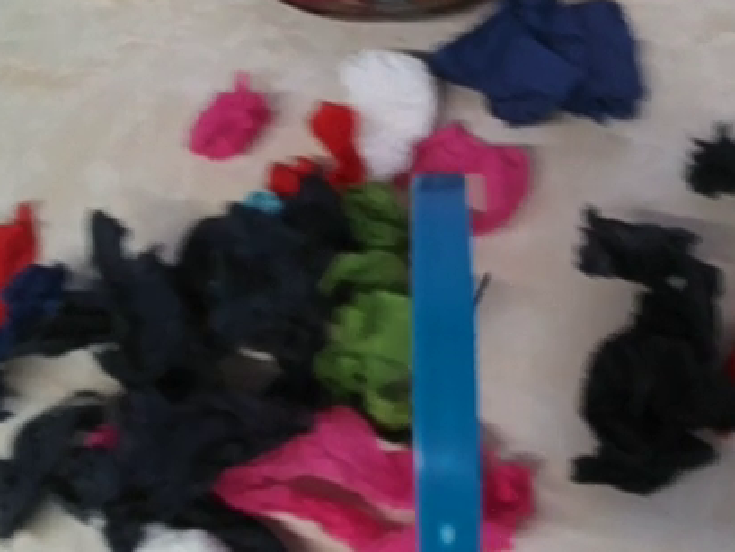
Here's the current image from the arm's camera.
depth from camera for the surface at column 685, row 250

Around 26.7 cm.

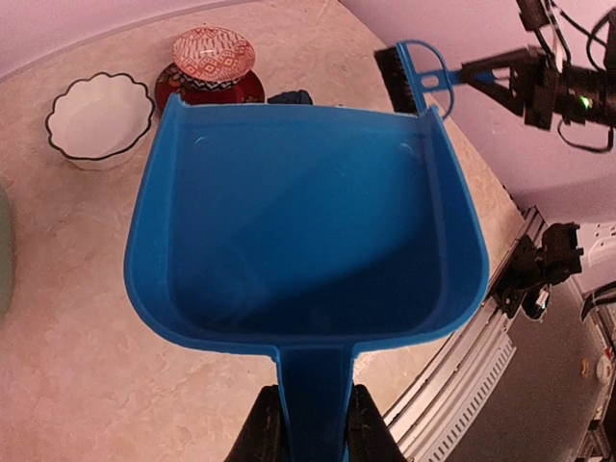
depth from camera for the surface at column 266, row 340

Around 9.5 cm.

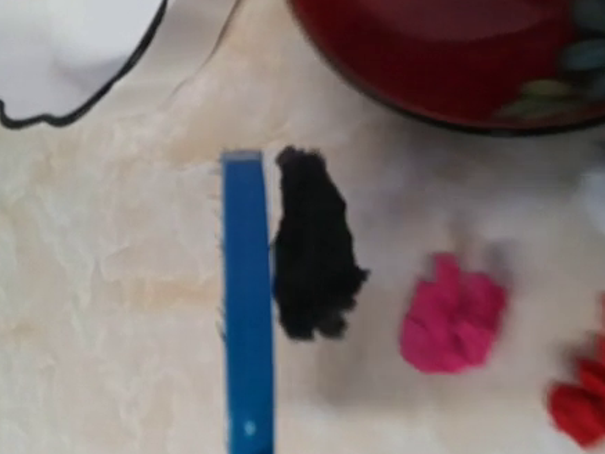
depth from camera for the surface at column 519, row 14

Around 18.2 cm.

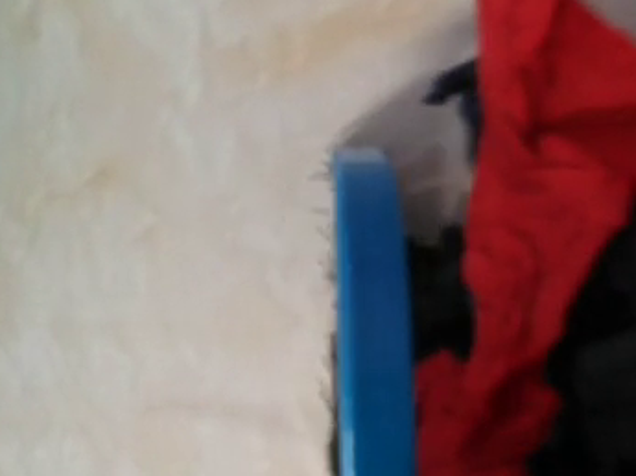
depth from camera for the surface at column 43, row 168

Around 27.3 cm.

